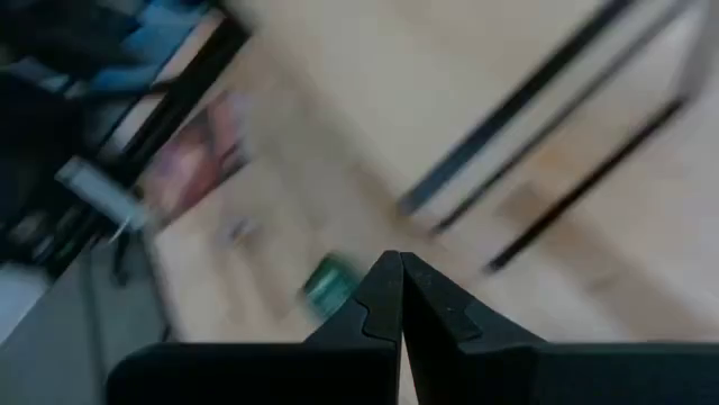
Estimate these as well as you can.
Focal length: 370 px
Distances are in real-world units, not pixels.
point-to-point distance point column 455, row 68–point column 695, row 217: 247mm
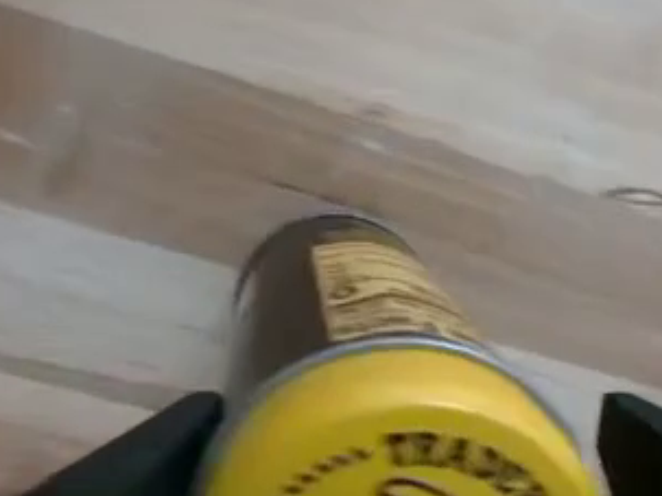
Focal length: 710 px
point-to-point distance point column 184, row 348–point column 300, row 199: 49mm
